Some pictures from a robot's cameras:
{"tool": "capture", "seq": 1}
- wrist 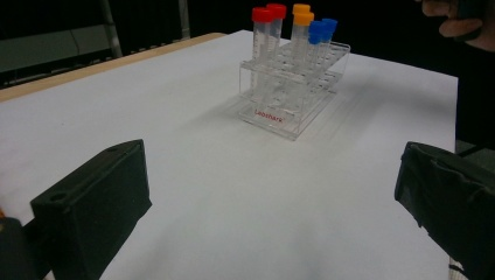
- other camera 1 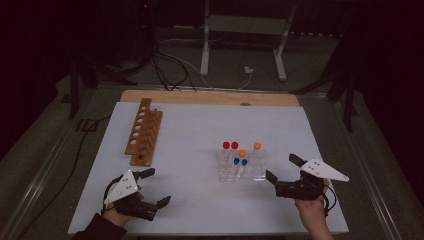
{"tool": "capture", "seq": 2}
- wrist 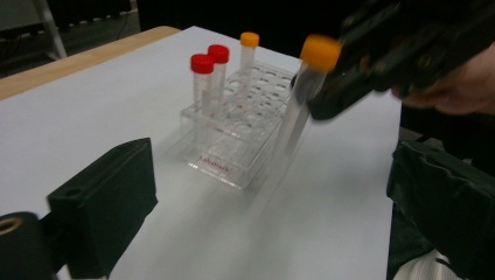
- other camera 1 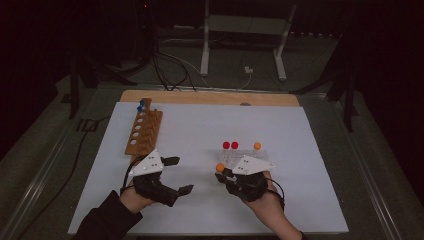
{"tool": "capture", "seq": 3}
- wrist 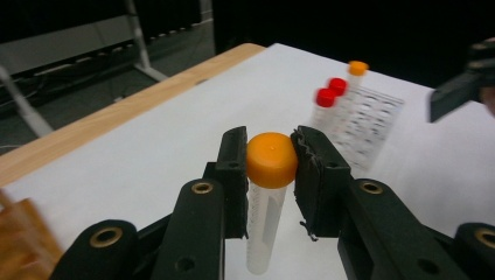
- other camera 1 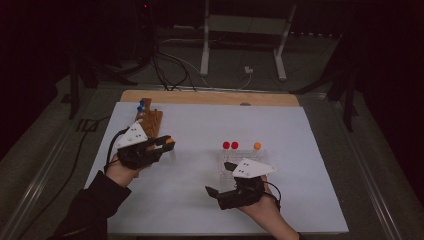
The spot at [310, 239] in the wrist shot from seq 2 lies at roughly 24.2 cm from the camera.
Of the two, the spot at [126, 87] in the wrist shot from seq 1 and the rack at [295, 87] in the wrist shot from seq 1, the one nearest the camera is the rack at [295, 87] in the wrist shot from seq 1.
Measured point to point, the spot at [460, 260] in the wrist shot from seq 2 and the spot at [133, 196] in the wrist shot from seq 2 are 9.3 cm apart.
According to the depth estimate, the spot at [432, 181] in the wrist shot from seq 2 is 7.3 cm from the camera.
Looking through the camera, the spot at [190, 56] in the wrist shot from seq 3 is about 202.5 cm away.
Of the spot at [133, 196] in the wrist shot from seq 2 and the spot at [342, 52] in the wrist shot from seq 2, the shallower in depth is the spot at [133, 196] in the wrist shot from seq 2.
